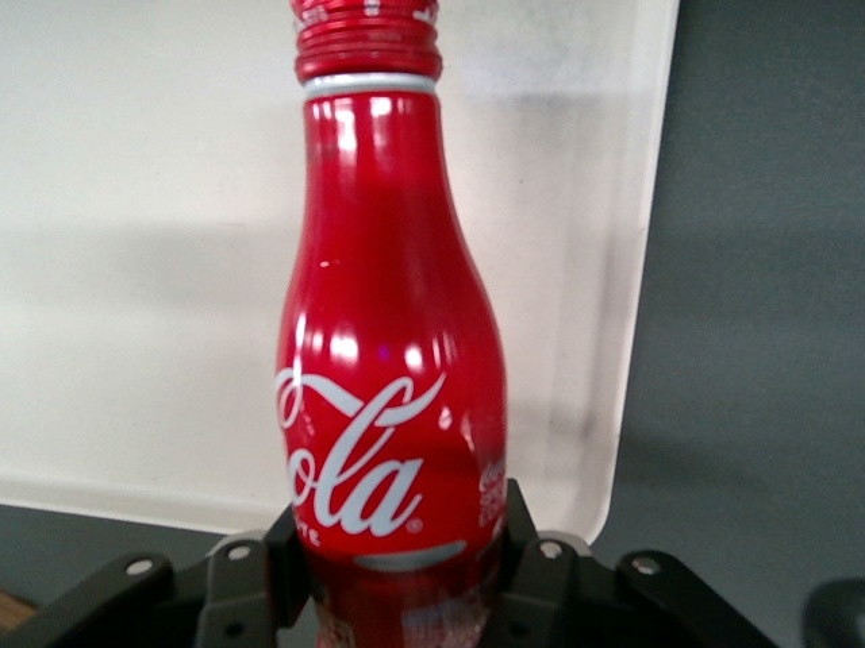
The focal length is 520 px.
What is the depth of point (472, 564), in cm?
11.1
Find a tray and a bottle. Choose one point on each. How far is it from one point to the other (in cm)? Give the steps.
Tray: pixel (162, 270), depth ≈ 20.5 cm
Bottle: pixel (392, 366), depth ≈ 9.4 cm
Difference in the image plane ≈ 10.5 cm
Depth difference = 20.5 - 9.4 = 11.1 cm
Straight-line distance = sqrt(difference in the image plane^2 + depth difference^2) = sqrt(10.5^2 + 11.1^2) = 15.3 cm
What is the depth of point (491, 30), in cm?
16.8
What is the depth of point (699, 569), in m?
0.208
